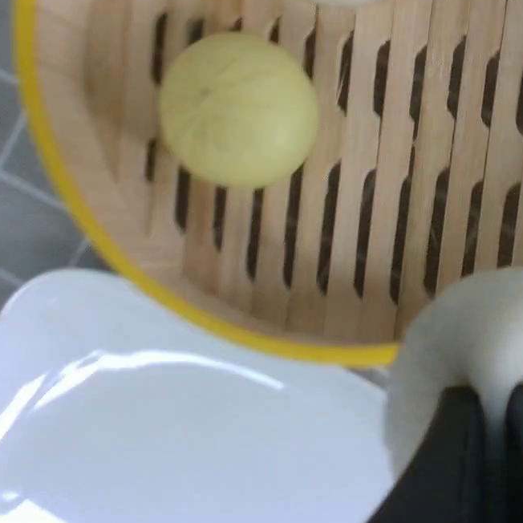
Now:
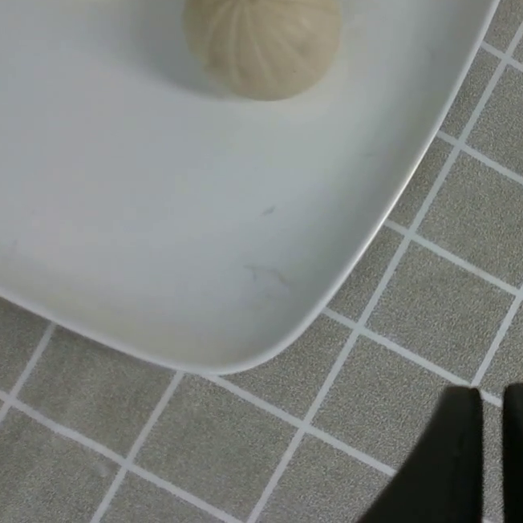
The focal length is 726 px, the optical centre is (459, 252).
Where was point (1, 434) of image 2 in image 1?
out of view
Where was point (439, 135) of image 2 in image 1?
out of view
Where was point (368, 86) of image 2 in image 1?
out of view
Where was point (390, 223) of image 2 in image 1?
out of view
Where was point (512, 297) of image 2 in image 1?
out of view
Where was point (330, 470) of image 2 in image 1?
out of view
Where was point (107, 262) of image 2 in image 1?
out of view
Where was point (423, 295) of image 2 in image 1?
out of view
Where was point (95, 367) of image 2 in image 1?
out of view
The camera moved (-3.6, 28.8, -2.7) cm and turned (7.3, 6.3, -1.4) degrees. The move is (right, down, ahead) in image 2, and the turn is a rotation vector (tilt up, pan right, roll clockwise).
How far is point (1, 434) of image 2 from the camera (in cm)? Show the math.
Same point in image 1: out of view, so can't triangulate
Depth ≈ 26.3 cm
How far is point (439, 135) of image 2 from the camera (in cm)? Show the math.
Same point in image 1: out of view, so can't triangulate
Depth ≈ 28.9 cm
